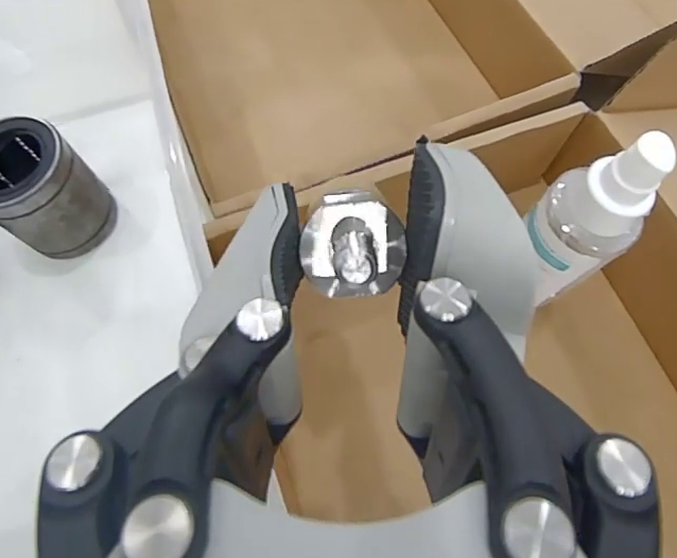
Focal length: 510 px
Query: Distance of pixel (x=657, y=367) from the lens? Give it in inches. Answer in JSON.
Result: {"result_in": 10.9}
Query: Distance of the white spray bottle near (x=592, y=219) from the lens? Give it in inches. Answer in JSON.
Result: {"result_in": 7.4}
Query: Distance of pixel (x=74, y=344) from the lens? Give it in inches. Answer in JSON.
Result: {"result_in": 11.2}
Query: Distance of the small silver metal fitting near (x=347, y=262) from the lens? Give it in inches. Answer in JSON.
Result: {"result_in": 4.4}
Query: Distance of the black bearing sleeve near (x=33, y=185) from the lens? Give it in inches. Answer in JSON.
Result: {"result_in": 9.2}
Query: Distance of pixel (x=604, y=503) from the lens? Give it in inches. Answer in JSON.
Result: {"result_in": 2.7}
